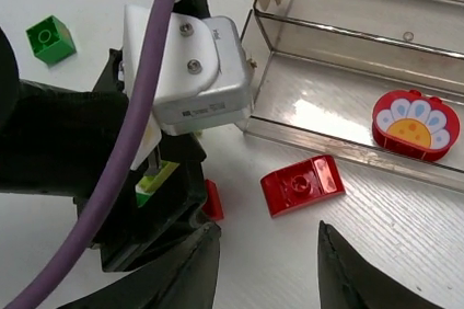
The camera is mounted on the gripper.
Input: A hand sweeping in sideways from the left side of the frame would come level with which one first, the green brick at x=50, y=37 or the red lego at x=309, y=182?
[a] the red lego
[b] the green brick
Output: b
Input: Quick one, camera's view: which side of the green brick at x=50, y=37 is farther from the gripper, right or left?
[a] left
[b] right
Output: a
